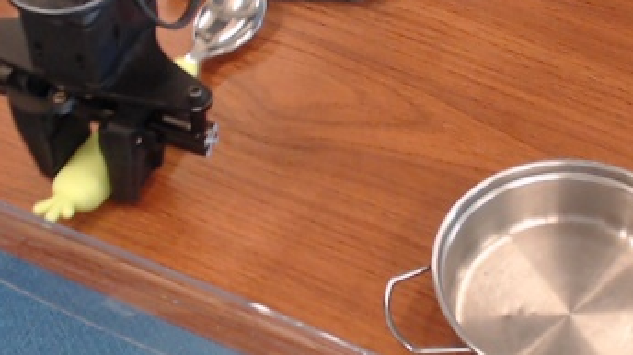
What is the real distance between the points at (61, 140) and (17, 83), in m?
0.035
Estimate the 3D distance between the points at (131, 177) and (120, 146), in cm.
1.8
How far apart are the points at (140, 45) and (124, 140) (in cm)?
3.7
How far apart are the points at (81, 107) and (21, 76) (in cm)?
2.6
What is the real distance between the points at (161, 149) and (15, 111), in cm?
5.8
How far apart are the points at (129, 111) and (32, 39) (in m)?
0.044
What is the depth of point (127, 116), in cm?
42.0
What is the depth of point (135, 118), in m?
0.420
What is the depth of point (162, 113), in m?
0.428
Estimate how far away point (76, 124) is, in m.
0.460
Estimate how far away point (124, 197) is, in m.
0.449
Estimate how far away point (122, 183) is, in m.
0.441
